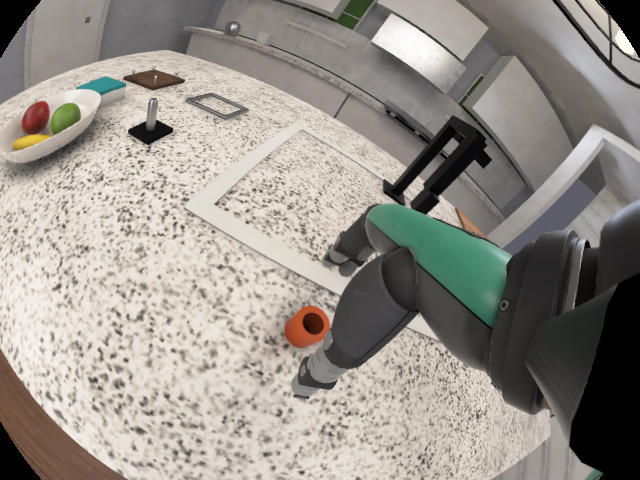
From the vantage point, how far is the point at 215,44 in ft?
6.849

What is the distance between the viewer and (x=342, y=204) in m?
0.461

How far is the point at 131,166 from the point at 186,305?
0.254 meters

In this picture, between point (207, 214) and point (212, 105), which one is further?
point (212, 105)

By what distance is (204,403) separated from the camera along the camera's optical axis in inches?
5.89

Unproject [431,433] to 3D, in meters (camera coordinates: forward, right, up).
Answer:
(0.220, 0.174, -0.301)

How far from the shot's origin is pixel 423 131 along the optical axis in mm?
2733

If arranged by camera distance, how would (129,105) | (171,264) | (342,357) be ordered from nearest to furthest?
1. (342,357)
2. (171,264)
3. (129,105)

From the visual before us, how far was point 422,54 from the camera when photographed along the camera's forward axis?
174.3 cm

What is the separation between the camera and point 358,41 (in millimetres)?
2280

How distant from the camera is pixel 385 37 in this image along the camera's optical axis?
1721mm

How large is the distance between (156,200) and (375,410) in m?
0.409

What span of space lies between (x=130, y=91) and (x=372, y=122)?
9.101 ft

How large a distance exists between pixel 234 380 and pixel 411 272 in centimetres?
20.0

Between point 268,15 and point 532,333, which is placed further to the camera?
point 268,15

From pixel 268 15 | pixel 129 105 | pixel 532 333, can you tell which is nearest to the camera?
pixel 532 333

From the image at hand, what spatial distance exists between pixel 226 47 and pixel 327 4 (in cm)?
152.5

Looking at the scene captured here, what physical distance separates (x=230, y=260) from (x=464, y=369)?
48.5 cm

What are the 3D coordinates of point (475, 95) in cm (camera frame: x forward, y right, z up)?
(209.8, 218.4, 202.9)

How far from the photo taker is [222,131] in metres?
0.422

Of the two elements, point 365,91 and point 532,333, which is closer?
point 532,333

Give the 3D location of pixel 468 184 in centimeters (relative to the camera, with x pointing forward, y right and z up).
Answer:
(264.3, 215.0, 80.4)

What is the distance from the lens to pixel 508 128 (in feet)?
6.739
